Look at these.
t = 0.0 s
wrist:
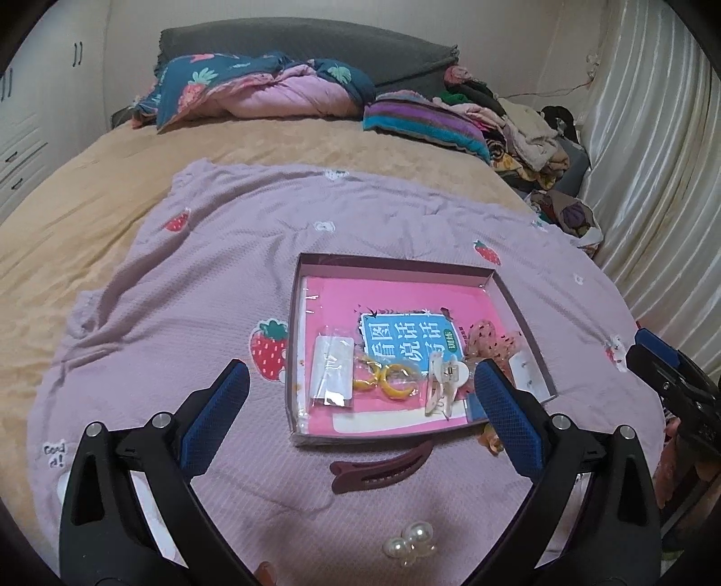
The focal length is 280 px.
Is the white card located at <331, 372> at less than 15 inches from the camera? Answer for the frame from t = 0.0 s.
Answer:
Yes
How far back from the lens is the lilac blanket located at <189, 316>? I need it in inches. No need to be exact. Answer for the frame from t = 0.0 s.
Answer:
11 inches
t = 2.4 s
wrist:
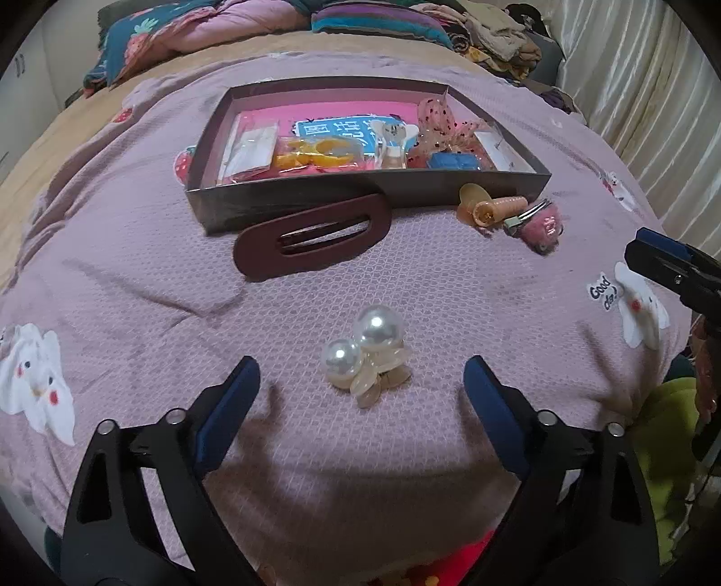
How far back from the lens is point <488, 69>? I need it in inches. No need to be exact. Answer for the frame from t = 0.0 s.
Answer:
58 inches
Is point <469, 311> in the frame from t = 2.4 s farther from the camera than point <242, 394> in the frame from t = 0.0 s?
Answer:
Yes
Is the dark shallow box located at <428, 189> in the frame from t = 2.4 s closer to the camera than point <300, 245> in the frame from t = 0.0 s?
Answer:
Yes
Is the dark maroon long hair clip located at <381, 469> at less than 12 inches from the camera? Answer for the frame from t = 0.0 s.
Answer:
Yes
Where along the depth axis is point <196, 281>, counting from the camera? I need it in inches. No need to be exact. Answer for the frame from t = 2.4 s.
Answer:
6 inches
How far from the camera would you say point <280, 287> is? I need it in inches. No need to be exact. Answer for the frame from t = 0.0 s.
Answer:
13 inches
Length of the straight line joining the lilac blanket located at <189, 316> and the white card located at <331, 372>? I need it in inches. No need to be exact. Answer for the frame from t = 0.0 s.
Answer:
7 inches
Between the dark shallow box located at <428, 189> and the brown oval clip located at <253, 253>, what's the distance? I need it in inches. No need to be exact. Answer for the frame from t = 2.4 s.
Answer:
5 inches
